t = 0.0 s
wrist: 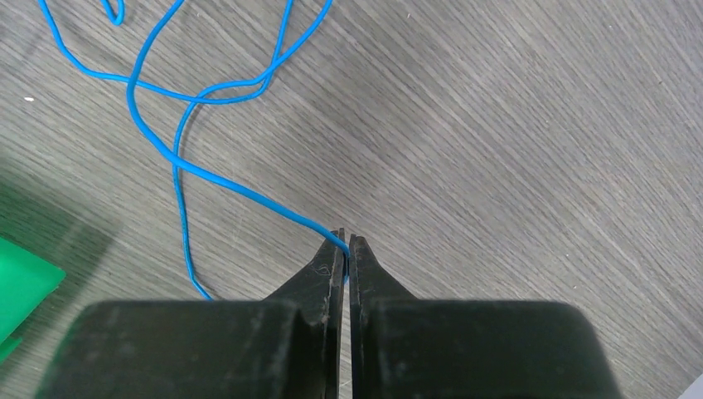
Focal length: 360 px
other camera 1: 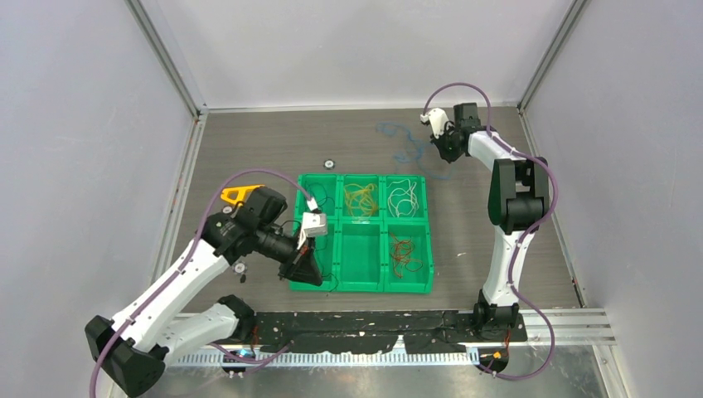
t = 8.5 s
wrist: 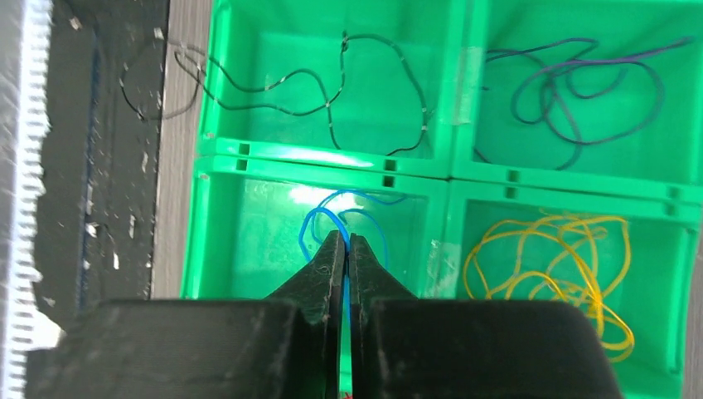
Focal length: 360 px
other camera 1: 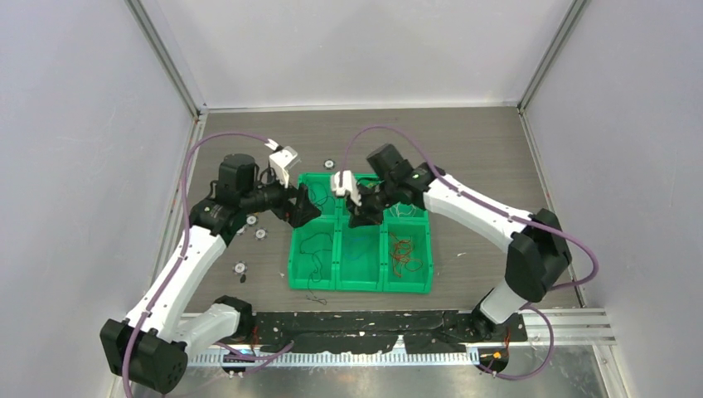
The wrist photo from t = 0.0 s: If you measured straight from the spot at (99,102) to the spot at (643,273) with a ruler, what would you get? 30.6cm
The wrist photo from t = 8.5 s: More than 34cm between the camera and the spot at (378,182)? No
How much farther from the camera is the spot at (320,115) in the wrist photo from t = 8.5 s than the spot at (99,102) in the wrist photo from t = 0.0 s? 15.2cm
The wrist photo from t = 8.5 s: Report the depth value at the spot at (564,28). 23.6cm
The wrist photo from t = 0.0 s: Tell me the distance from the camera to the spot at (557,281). 21.1cm
